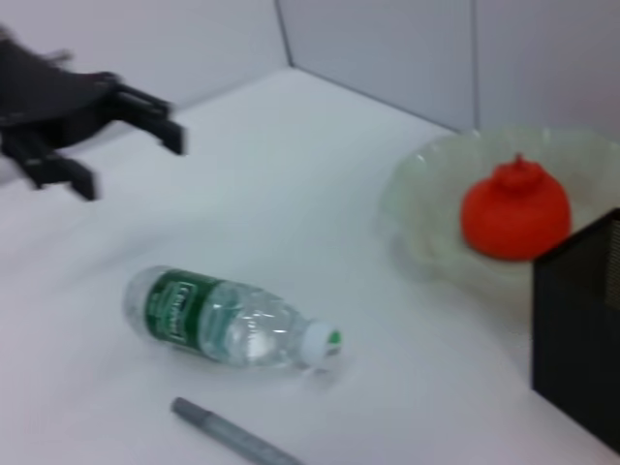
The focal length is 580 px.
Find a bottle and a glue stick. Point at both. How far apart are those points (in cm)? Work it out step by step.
Bottle: pixel (227, 320), depth ~ 42.5 cm
Glue stick: pixel (232, 438), depth ~ 38.7 cm
Difference in the image plane ~ 7.2 cm
Depth difference = 42.5 - 38.7 = 3.8 cm
Straight-line distance = sqrt(difference in the image plane**2 + depth difference**2) = sqrt(7.2**2 + 3.8**2) = 8.1 cm
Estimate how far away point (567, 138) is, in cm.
53.1
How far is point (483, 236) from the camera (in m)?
0.48
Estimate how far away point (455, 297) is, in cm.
46.9
